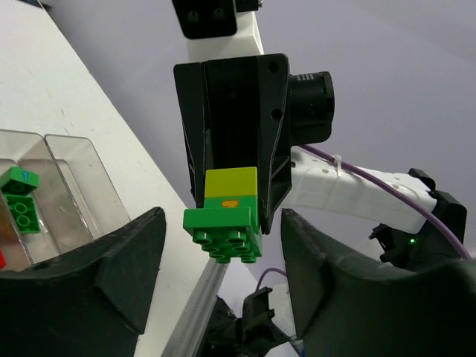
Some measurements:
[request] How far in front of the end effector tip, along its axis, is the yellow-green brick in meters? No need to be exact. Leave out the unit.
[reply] 0.03
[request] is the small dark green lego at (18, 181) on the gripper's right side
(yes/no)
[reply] no
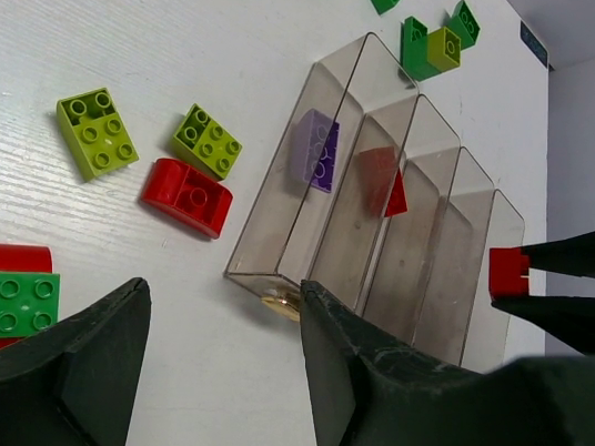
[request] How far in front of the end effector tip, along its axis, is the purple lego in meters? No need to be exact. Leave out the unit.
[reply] 0.19
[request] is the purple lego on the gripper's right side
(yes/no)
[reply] yes
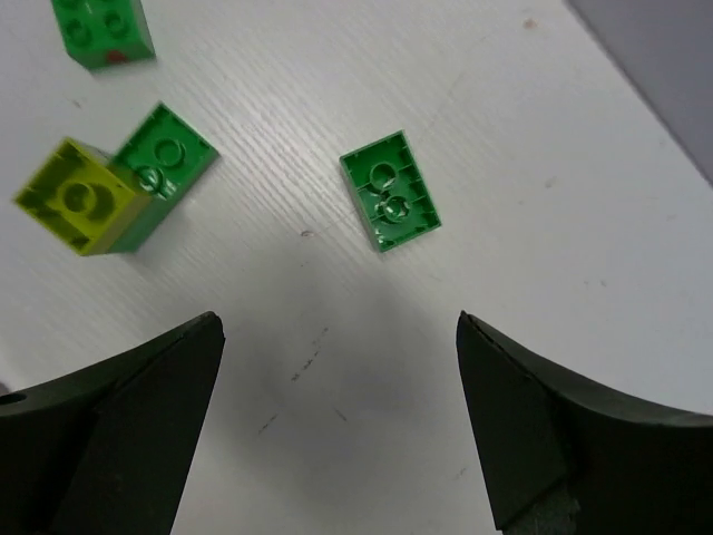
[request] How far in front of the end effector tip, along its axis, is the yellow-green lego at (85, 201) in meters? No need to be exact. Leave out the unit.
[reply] 0.05
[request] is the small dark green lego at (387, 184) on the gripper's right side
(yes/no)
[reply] yes
